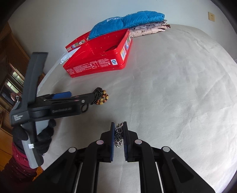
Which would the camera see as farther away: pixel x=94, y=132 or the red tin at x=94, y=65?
The red tin at x=94, y=65
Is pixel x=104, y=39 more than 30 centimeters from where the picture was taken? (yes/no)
Yes
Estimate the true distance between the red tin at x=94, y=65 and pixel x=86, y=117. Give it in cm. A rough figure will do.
~16 centimeters
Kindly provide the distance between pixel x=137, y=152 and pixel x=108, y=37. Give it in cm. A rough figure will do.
~47 centimeters
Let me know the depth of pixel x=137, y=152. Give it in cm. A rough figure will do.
~7 centimeters
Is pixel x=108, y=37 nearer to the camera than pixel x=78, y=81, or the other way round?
Pixel x=78, y=81
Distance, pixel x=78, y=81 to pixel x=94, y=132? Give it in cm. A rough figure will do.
~21 centimeters
